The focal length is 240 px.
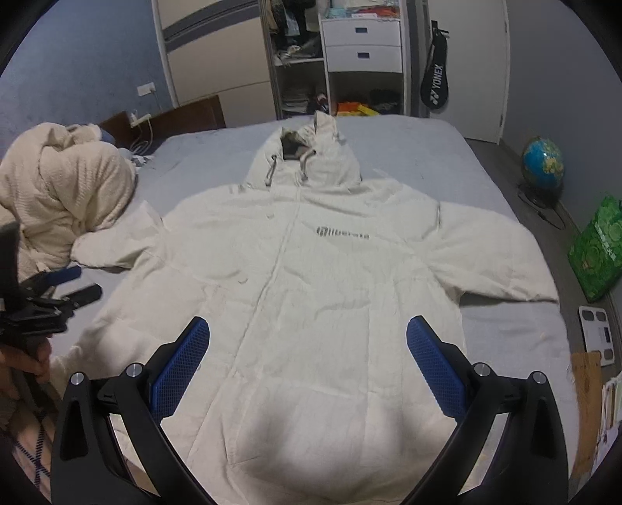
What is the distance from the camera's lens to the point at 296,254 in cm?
36.6

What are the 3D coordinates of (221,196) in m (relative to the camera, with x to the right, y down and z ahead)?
(-0.202, -0.131, 0.516)

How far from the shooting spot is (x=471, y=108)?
1.404 meters

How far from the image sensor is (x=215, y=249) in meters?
0.402

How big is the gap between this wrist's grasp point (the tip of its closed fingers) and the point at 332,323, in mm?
148

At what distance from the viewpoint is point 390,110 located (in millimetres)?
1536

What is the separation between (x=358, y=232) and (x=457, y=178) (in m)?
0.365

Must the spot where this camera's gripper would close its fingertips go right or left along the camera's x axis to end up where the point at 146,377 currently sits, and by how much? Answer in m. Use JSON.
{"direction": "left", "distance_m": 0.055}

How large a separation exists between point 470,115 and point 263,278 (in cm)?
219.4

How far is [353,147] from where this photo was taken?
0.686 meters

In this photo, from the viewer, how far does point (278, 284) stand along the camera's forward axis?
12.97 inches

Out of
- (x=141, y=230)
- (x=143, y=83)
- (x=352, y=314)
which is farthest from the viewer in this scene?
(x=143, y=83)

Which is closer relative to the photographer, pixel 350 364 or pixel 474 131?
pixel 350 364

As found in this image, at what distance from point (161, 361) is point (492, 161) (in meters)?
2.093

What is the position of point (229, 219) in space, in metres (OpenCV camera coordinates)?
(-0.158, -0.068, 0.456)

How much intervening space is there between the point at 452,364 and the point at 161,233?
1.712 ft

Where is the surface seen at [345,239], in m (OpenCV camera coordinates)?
(0.056, -0.022, 0.370)

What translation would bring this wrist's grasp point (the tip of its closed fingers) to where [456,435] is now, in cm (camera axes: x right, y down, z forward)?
(3.7, 1.1, -8.9)

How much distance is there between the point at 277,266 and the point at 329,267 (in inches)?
3.06

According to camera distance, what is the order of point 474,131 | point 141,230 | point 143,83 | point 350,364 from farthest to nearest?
1. point 474,131
2. point 143,83
3. point 141,230
4. point 350,364

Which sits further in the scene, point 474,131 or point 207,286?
point 474,131

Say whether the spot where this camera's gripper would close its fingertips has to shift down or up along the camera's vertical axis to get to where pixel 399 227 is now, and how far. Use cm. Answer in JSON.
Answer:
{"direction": "up", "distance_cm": 7.9}

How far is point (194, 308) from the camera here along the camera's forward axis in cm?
31.1

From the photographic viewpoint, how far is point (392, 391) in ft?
0.636

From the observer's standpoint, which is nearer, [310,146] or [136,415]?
[136,415]

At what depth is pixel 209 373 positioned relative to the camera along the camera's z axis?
232 mm

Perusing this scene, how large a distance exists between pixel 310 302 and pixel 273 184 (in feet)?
0.967
